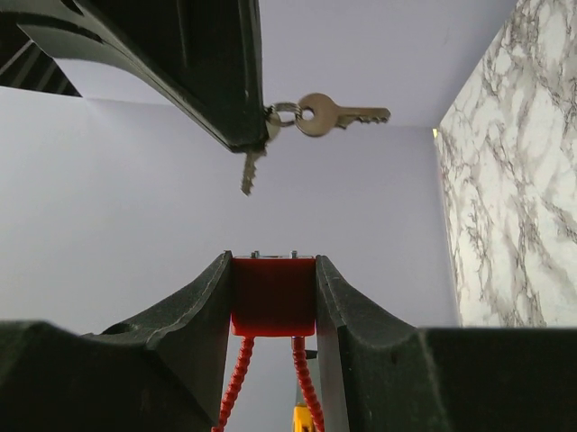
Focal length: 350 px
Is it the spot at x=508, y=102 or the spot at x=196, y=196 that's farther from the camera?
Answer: The spot at x=196, y=196 is the farther one.
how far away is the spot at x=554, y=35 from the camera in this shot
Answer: Around 510 mm.
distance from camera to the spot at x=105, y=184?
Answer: 786 mm from the camera.
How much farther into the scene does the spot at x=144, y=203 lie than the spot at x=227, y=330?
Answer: Roughly 656 mm farther from the camera.
